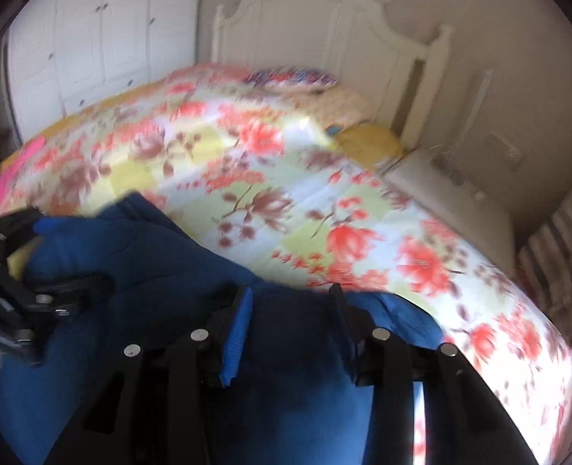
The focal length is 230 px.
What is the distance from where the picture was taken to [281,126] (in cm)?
36.9

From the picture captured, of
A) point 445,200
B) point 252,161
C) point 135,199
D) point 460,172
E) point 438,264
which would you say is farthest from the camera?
point 460,172

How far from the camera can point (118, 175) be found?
24.3 cm

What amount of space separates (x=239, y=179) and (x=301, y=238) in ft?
0.40

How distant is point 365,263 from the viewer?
9.04 inches

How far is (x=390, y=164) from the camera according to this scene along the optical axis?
700mm

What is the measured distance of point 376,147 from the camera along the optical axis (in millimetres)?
745

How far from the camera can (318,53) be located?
0.88 meters

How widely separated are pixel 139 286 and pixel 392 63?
1.06 m

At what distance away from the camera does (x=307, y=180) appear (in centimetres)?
30.8

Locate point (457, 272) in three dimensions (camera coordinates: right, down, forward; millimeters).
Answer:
(213, 49, 232)

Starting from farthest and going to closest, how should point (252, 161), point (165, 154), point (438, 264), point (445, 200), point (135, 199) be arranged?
point (445, 200)
point (252, 161)
point (165, 154)
point (438, 264)
point (135, 199)

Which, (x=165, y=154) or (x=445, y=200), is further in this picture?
(x=445, y=200)

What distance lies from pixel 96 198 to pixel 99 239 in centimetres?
15.2

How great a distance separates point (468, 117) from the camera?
606 mm

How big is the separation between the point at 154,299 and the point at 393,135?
0.99 m

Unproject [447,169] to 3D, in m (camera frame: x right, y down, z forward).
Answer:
(0.622, -0.245, 0.725)

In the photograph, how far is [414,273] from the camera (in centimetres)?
22.6

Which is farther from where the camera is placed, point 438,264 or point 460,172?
point 460,172

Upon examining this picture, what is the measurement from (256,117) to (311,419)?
15.68 inches

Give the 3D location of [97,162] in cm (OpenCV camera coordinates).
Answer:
(-26.2, -9.7, 23.5)
